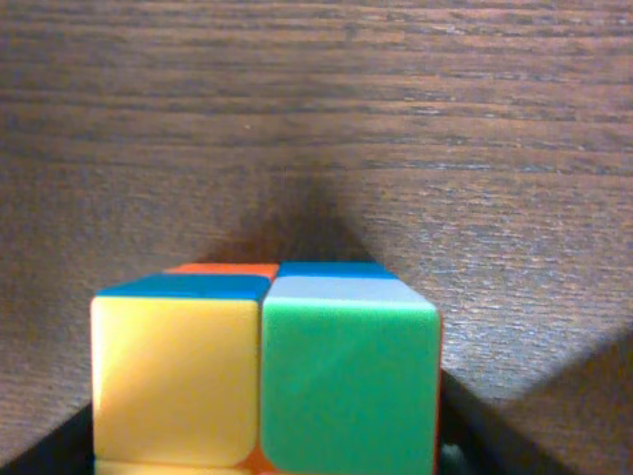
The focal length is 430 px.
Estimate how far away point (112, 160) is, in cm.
11.2
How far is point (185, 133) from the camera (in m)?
0.110
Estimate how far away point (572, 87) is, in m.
0.102
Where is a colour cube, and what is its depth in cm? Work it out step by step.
Location: (266, 361)
Edges: (93, 370), (439, 370)
Size in pixels = 439 - 93 = 346 px
True size ≈ 5.0 cm
Depth = focal length · true size / size in pixels = 430 · 5.0 / 346 = 6.2 cm
